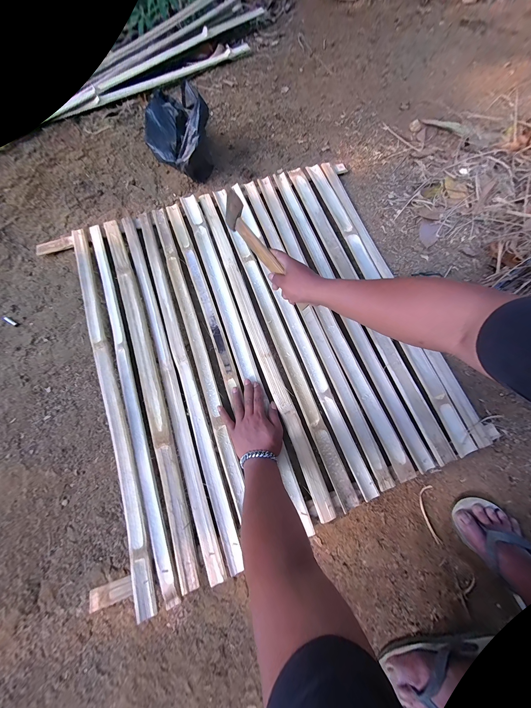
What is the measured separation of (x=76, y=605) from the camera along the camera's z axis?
429mm

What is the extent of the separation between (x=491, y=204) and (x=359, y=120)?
53.3 cm

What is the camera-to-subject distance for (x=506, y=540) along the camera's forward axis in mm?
441

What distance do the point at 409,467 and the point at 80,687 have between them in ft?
2.419

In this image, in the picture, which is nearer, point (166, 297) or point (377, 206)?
point (166, 297)

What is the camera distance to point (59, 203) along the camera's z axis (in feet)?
2.262

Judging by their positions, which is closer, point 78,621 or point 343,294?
point 343,294

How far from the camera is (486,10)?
0.934 m

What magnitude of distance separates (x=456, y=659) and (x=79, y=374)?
961 millimetres

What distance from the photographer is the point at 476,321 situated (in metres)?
0.263

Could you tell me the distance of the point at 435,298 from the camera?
0.936 ft

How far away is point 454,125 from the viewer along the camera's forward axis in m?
0.775

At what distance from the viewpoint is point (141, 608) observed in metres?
0.380

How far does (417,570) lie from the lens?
0.462 m

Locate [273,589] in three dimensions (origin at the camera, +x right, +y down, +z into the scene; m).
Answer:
(0.007, 0.222, 0.211)

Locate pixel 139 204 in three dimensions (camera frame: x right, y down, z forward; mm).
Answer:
(-391, -465, 697)

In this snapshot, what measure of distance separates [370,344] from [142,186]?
84.2cm

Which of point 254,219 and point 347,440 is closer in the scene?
point 347,440

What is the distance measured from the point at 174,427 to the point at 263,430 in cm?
19.6

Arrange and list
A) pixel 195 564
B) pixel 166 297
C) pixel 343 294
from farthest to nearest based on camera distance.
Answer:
1. pixel 166 297
2. pixel 195 564
3. pixel 343 294

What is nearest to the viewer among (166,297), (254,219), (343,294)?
(343,294)

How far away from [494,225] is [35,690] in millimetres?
1440

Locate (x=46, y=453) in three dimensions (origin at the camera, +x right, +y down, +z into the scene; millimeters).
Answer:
(-490, 223, 502)
